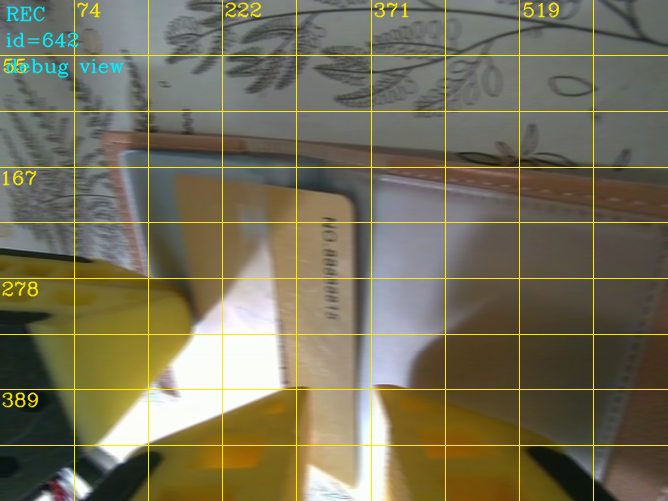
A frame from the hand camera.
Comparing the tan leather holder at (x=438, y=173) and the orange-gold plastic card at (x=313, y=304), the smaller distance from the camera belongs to the tan leather holder.
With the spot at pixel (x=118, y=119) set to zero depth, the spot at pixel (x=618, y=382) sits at -5.8 cm.
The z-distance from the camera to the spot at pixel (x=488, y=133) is 7.4 cm.
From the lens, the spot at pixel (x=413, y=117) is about 8.1 cm away.
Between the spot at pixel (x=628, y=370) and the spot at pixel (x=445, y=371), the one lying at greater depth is the spot at pixel (x=445, y=371).
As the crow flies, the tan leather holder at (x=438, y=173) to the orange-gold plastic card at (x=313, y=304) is 4.5 cm.
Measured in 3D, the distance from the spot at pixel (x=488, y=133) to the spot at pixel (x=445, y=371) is 5.3 cm.
